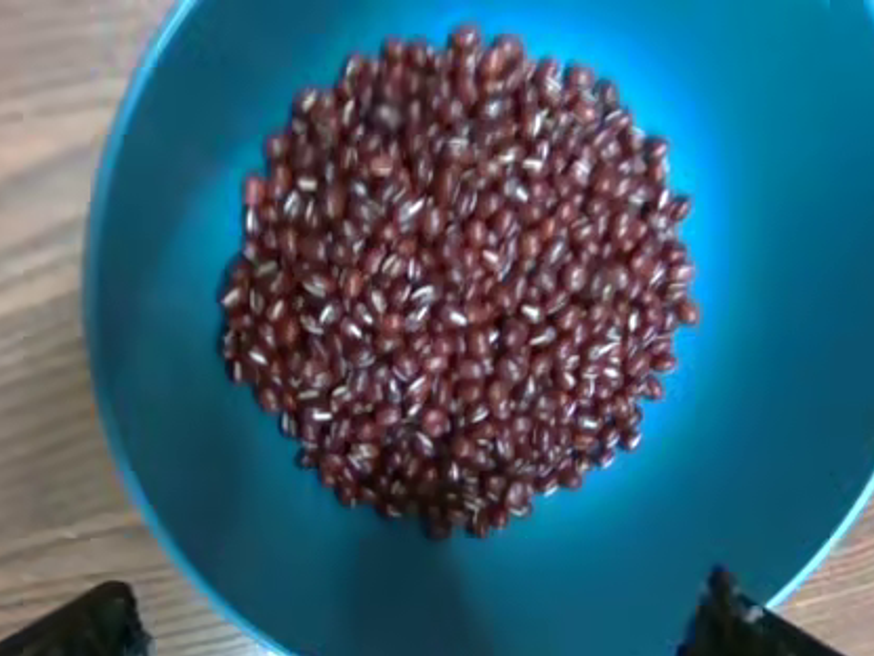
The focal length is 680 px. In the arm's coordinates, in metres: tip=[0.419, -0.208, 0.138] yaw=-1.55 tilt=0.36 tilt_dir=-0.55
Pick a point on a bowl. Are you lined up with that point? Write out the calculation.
Bowl: at (517, 621)
Spot straight below the gripper: (350, 433)
Gap right in the picture ≈ 0.042 m
Gap up in the picture ≈ -0.045 m
Picture right, in the arm's axes = (cos(yaw), sin(yaw)) = (cos(-1.55), sin(-1.55)) = (0.021, -1.000)
Picture up, in the arm's axes = (-sin(yaw), cos(yaw)) = (1.000, 0.021)
Move = gap right × picture right + gap up × picture up = 0.042 × (0.021, -1.000) + (-0.045) × (1.000, 0.021) = (-0.044, -0.043) m
Target = tip + move = (0.419, -0.208) + (-0.044, -0.043) = (0.375, -0.251) m
Distance to move = √((-0.044)² + (-0.043)²) = 0.062 m
Lined up (within 0.02 m)? 0.062 ≥ 0.02, so no
